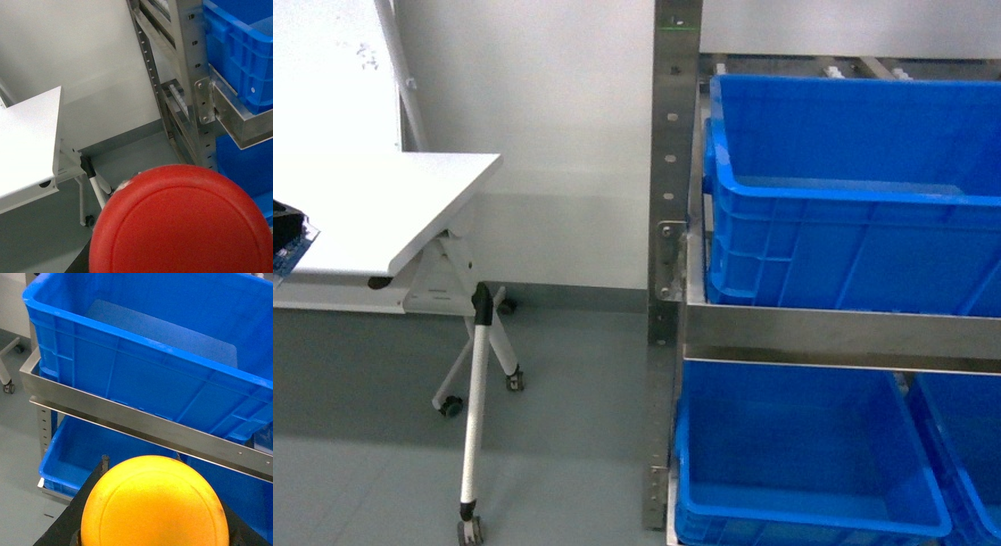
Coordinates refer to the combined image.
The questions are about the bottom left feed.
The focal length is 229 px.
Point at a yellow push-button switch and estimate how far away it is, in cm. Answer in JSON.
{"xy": [154, 503], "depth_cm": 6.5}
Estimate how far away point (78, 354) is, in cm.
34.1
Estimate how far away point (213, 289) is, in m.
0.497
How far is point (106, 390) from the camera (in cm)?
38.7
